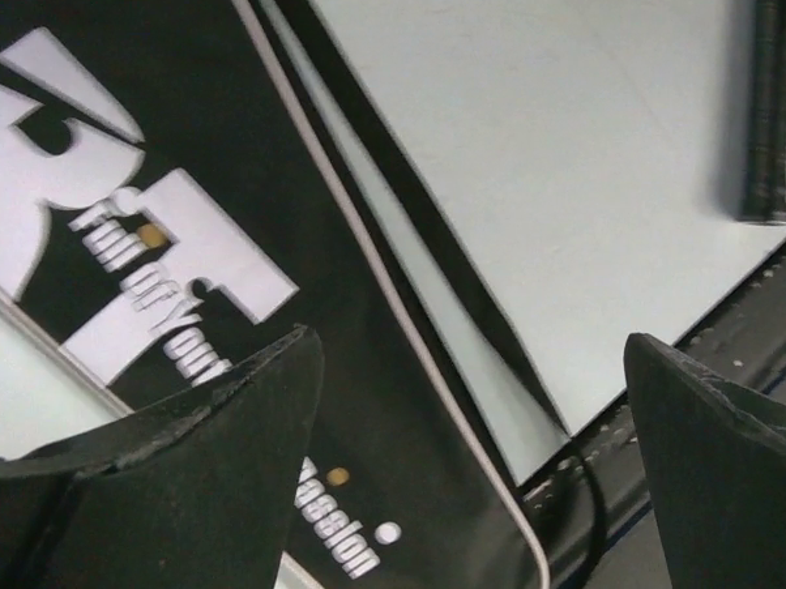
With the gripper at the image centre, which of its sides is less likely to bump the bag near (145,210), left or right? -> right
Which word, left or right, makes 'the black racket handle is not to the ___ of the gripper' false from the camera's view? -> right
